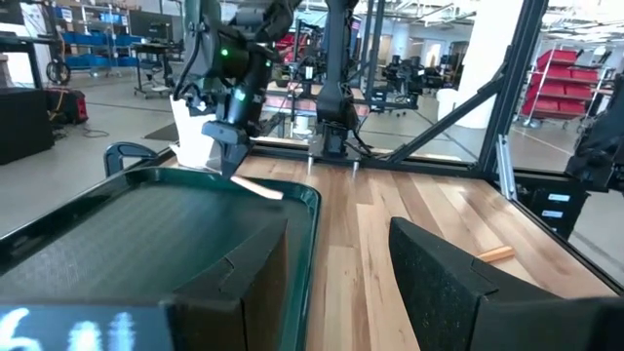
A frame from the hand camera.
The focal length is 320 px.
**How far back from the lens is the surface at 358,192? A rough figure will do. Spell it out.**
Sixty-two centimetres.

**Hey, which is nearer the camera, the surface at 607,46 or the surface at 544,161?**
The surface at 544,161.

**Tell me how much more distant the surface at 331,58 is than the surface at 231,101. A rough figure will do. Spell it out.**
Twenty-one centimetres.

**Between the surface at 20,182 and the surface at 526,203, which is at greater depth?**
The surface at 20,182.

